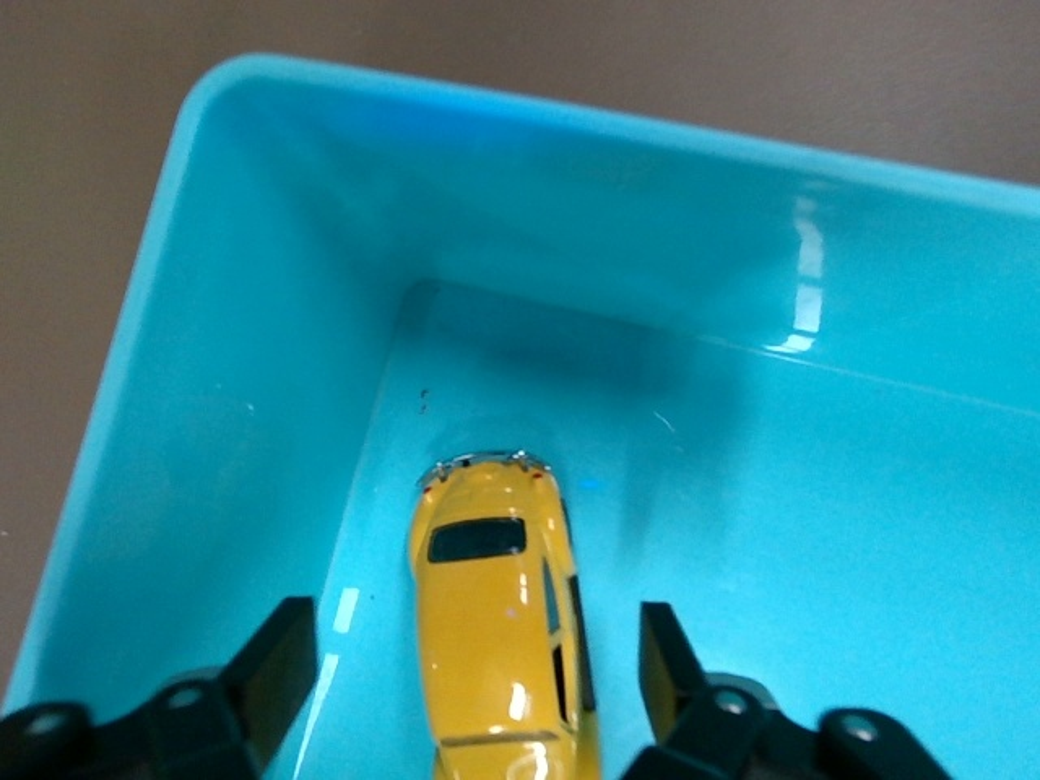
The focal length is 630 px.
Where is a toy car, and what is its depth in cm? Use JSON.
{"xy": [496, 626], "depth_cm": 16.4}
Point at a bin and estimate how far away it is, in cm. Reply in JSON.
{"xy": [195, 374], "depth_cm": 12.6}
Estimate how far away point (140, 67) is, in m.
0.239
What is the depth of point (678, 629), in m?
0.135
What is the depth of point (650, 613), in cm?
14.3
